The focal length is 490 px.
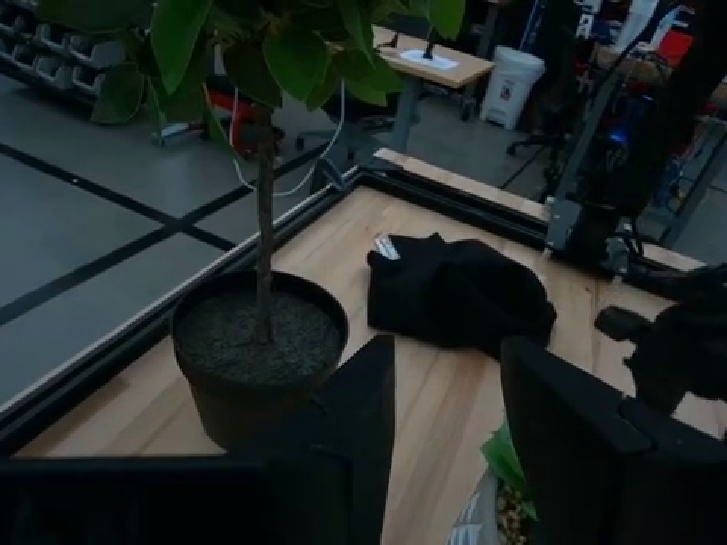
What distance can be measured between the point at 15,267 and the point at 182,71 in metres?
2.074

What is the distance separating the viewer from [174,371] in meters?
0.421

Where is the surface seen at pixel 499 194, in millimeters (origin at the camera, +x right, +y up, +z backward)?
(243, 139, -862)

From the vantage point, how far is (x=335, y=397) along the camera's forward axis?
7.5 cm

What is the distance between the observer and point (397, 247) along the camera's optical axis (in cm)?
65.0

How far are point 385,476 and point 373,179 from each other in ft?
2.461

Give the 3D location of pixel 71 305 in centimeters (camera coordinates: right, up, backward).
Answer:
(-98.7, -11.1, -174.8)

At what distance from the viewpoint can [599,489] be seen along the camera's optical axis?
2.39 inches

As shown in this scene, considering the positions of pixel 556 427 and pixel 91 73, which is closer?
pixel 556 427

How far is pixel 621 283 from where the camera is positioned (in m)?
0.692

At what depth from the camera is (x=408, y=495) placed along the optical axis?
1.189 feet

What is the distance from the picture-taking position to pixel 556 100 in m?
4.064

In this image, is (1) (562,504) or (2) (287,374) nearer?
(1) (562,504)

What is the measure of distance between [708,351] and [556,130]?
4115 millimetres

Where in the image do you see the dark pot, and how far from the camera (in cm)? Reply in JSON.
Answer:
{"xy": [255, 356], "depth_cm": 34.3}

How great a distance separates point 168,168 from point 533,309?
2.562m

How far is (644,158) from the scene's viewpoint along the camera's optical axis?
0.575 metres

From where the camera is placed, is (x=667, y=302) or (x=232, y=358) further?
(x=667, y=302)
